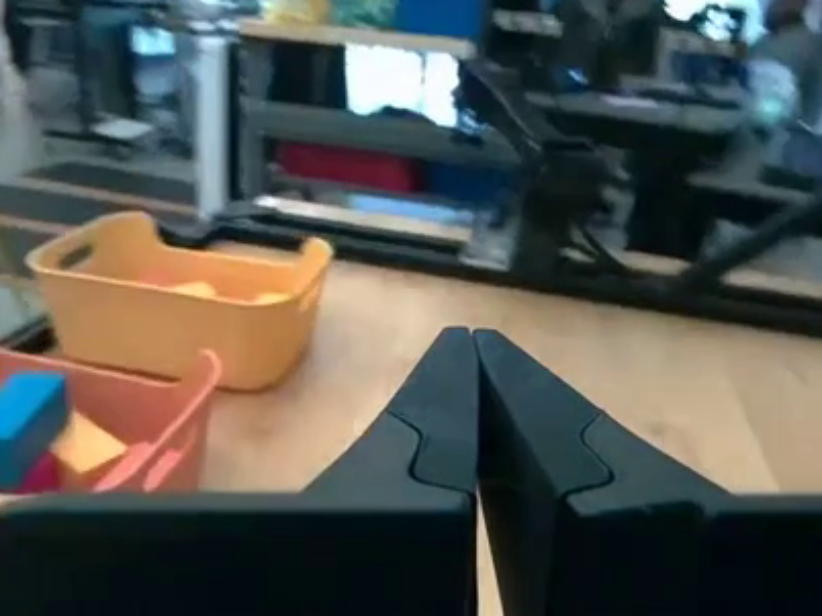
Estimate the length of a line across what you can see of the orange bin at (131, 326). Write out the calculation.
Real size ≈ 19.5 cm
Edge pixels: (38, 279), (313, 320)
Size in pixels = √((313 − 38)² + (320 − 279)²) = 278 px
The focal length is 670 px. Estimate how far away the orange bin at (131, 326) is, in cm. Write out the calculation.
Depth = focal length × real size / size in pixels = 670 × 19.5 / 278 = 47.0 cm
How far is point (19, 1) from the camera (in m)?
4.475
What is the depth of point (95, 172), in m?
4.108
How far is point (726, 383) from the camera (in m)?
0.555
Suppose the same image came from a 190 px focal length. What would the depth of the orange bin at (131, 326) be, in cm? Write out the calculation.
Depth = focal length × real size / size in pixels = 190 × 19.5 / 278 = 13.3 cm
